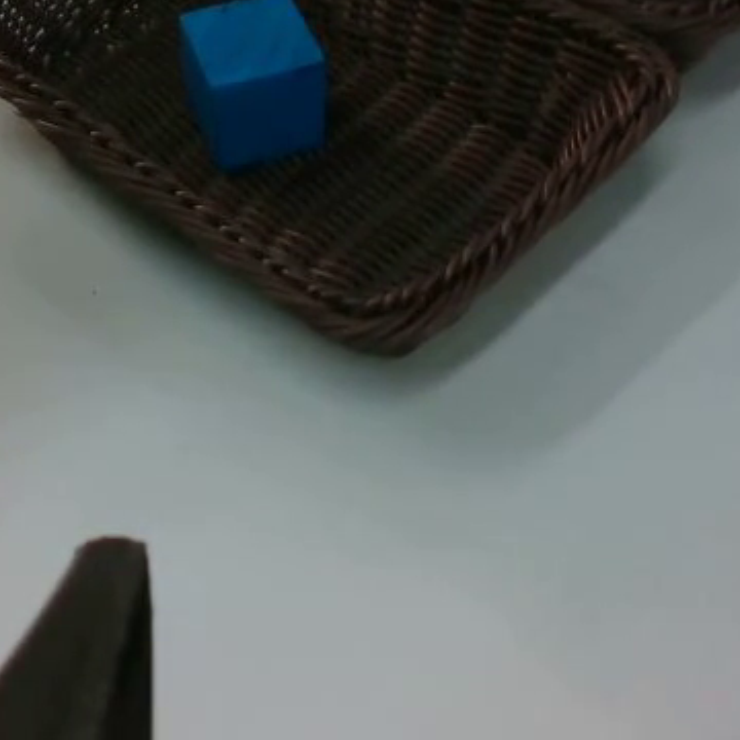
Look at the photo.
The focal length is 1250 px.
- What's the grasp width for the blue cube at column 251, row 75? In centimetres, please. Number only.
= 6.1
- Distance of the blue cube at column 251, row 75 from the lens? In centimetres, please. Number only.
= 50.7
